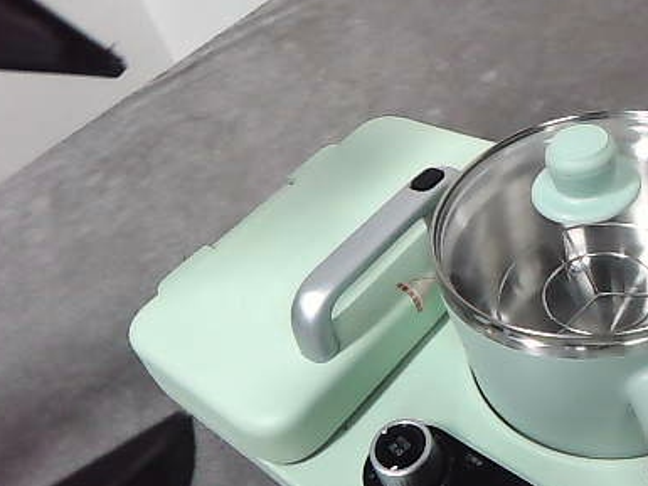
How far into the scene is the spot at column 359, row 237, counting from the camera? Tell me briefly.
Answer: Estimated at 16.8 inches.
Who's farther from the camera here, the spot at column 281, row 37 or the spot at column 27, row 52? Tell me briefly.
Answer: The spot at column 281, row 37 is the more distant one.
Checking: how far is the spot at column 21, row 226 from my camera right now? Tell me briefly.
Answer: Roughly 32.2 inches from the viewpoint.
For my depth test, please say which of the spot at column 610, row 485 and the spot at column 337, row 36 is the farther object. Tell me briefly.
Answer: The spot at column 337, row 36 is the more distant one.
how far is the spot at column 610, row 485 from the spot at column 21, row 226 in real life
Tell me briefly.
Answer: 26.0 inches or so.
